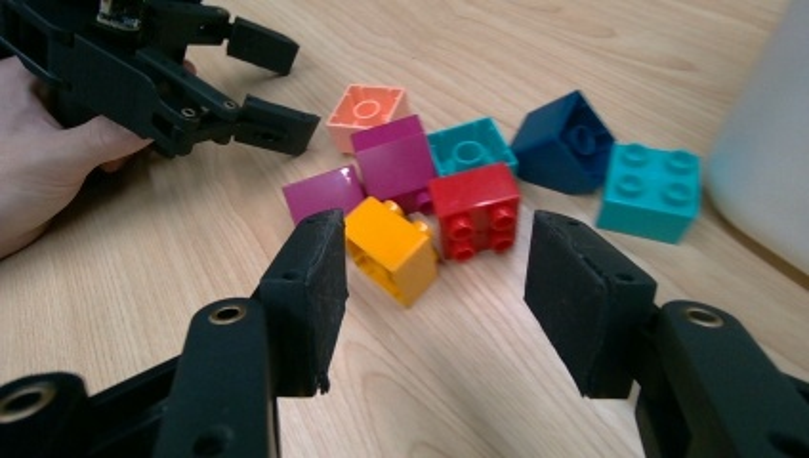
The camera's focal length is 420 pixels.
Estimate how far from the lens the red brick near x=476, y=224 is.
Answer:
158 mm
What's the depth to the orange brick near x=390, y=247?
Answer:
148 mm
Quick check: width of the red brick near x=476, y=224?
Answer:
30 mm
